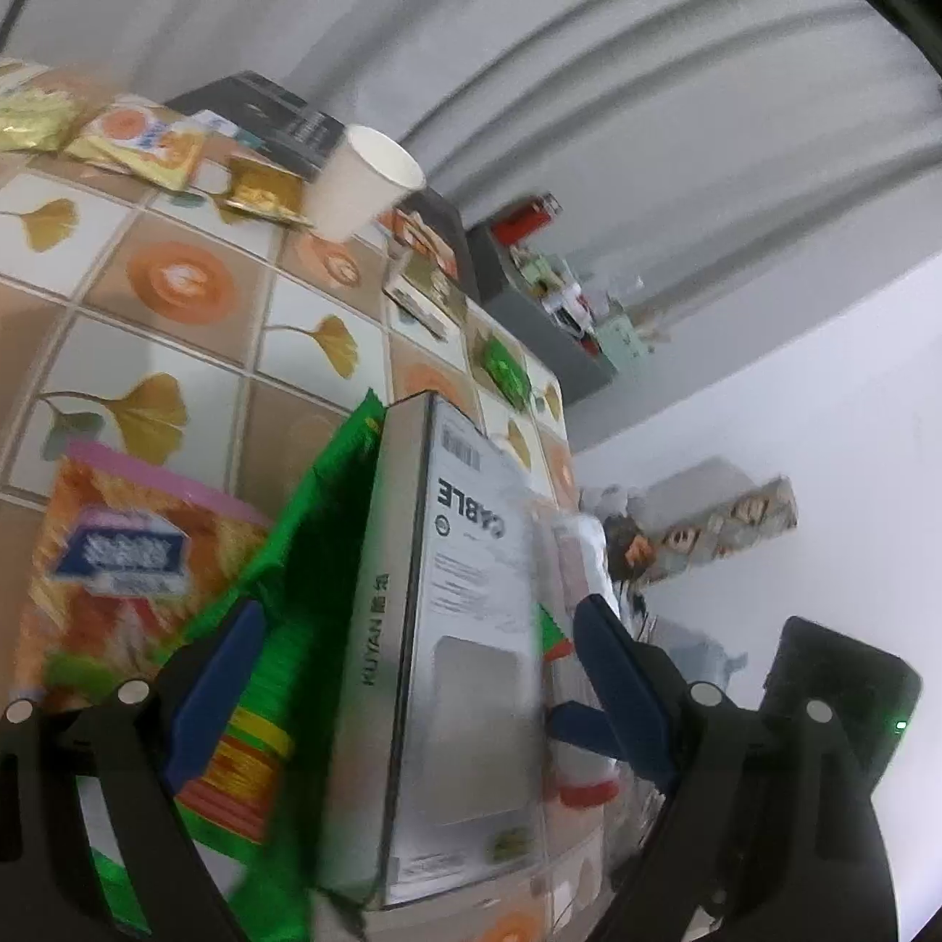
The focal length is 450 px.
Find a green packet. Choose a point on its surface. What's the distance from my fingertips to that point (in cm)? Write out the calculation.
Where the fingertips would meet: pixel (414, 607), depth ≈ 13.1 cm
Green packet: pixel (508, 374), depth ≈ 40.3 cm
Forward = object depth - fingertip depth = 40.3 - 13.1 = 27.2 cm
Right of the fingertips ≈ 8.7 cm
Down from the fingertips ≈ -14.3 cm
Straight-line distance = √(forward² + right² + down²) = √(27.2² + 8.7² + (-14.3)²) = 31.9 cm
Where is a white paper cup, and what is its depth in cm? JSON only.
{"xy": [367, 174], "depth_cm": 25.2}
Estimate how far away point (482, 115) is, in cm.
65.0
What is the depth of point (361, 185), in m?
0.261
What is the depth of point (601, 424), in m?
1.369
